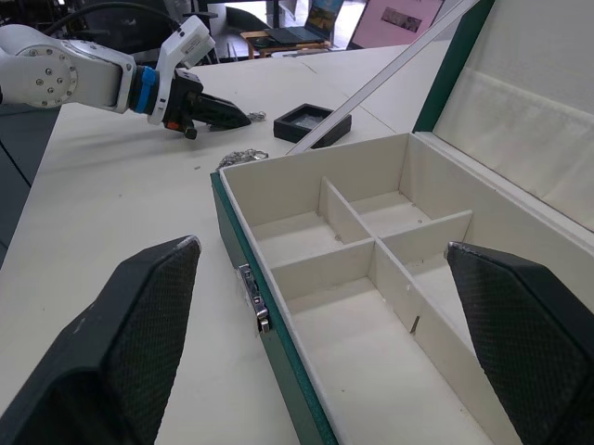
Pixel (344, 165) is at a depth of 287mm.
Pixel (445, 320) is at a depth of 186mm.
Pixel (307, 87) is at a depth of 561mm.
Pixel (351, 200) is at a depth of 306mm.
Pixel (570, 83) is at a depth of 220mm.
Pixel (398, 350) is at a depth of 206mm.
